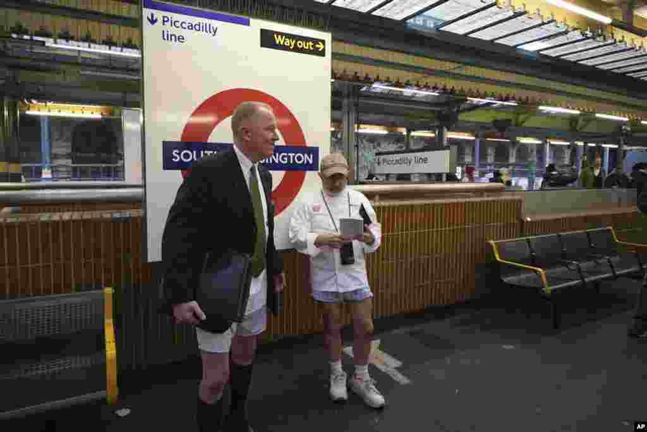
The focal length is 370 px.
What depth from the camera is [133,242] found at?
2371mm

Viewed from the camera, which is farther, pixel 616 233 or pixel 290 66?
pixel 616 233

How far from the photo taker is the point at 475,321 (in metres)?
3.57

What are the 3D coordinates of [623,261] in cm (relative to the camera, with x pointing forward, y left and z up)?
(445, -356, -54)

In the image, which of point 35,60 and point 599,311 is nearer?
point 599,311

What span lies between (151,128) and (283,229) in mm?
956

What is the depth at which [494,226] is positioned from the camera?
4.02 m

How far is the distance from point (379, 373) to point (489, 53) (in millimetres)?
5346

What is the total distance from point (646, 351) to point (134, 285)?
3829 millimetres

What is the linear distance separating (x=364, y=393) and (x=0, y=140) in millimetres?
8972

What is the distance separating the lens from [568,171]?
388 inches

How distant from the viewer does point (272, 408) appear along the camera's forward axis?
2.21 metres

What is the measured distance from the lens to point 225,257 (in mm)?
1477

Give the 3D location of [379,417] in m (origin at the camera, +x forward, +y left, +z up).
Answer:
(2.11, -0.32, -1.13)

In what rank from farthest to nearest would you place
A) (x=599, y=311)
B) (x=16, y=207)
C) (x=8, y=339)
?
(x=599, y=311), (x=16, y=207), (x=8, y=339)

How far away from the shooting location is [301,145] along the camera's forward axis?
2.43m

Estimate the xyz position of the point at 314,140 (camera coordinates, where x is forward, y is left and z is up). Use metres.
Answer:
(2.48, 0.06, 0.50)

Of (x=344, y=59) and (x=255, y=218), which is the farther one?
(x=344, y=59)

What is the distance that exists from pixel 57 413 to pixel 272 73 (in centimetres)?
223

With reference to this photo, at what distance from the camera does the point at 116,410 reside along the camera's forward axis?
2.13 meters

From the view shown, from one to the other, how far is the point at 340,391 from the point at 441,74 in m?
5.65

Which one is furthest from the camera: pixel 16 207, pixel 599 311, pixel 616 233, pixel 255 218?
pixel 616 233

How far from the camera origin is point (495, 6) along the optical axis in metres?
4.31
